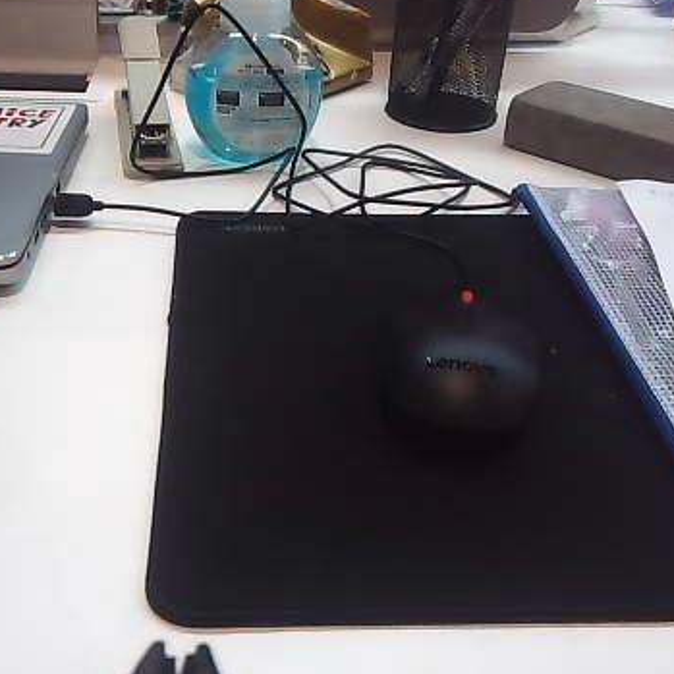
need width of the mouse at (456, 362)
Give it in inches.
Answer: ~2.4 inches
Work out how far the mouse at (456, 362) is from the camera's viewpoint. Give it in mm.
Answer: ~333 millimetres
